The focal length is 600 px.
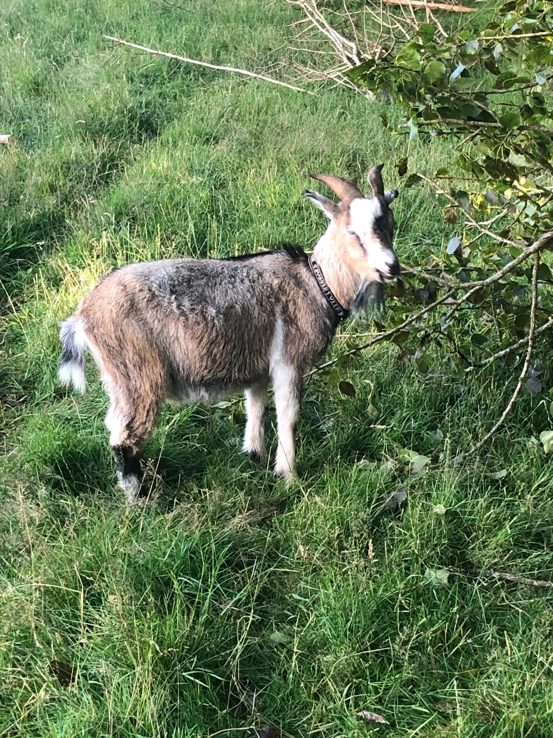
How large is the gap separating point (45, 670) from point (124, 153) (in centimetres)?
504

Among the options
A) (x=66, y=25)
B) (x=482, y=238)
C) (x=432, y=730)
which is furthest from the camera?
(x=66, y=25)

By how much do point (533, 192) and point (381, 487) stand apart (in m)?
1.52

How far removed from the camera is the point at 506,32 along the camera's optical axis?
244 centimetres

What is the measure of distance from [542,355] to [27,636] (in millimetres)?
2996

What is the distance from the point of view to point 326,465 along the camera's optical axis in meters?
3.13

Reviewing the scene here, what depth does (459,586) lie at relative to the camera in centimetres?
258

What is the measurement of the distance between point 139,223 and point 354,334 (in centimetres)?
263

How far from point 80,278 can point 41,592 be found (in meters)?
2.51

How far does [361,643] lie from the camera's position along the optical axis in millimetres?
2328

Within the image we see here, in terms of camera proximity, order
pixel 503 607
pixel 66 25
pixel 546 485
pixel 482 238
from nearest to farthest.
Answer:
1. pixel 503 607
2. pixel 546 485
3. pixel 482 238
4. pixel 66 25

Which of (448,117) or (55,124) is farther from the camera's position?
(55,124)

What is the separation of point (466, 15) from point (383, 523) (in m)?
7.27

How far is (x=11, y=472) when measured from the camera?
10.1 ft

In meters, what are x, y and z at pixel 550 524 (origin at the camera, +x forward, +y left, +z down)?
(2.82, -1.28, 0.73)

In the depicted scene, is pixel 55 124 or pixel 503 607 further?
pixel 55 124

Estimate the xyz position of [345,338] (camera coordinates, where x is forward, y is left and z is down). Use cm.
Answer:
(379, -44, -19)

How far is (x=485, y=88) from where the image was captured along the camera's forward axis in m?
6.82

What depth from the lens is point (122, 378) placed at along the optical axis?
2945 millimetres

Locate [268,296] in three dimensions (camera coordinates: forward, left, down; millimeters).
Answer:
(3213, 45, -385)

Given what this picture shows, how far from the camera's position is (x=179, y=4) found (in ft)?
29.4

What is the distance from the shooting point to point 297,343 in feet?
10.7

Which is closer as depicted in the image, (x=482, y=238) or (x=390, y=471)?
(x=390, y=471)
